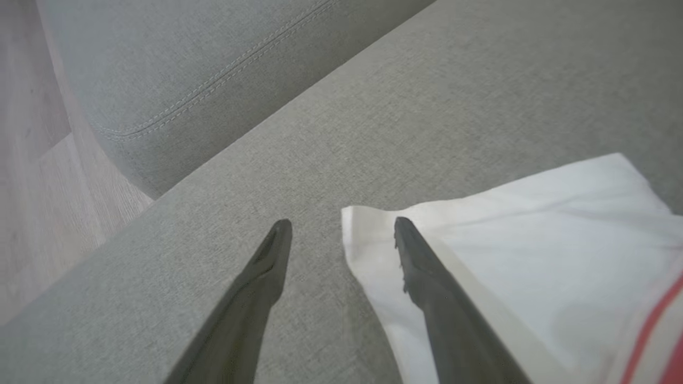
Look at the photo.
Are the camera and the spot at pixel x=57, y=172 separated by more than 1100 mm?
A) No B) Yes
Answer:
A) No
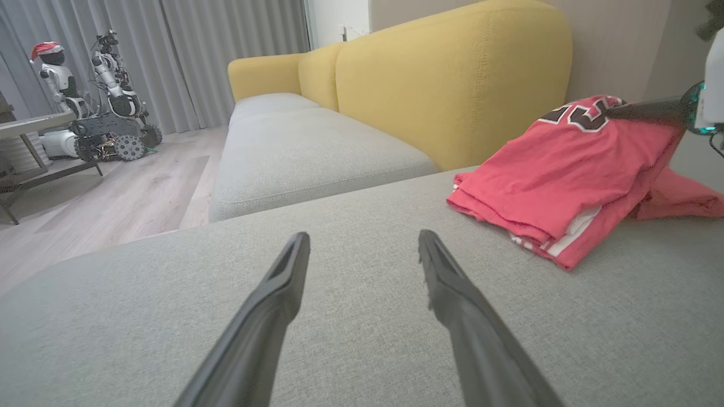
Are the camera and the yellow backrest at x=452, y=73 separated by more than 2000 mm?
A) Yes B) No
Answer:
B) No
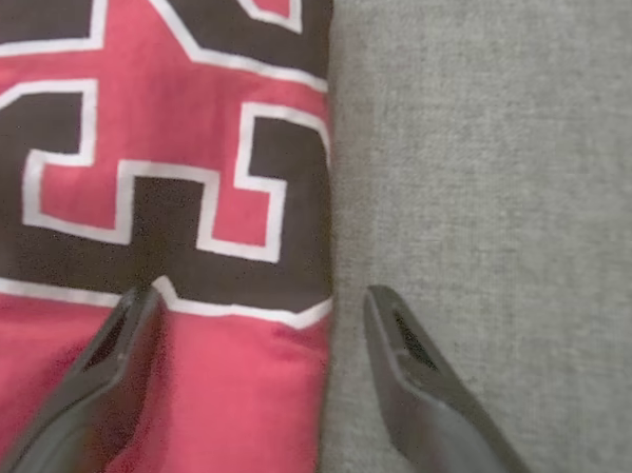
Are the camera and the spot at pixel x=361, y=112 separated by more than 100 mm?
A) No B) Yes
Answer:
B) Yes
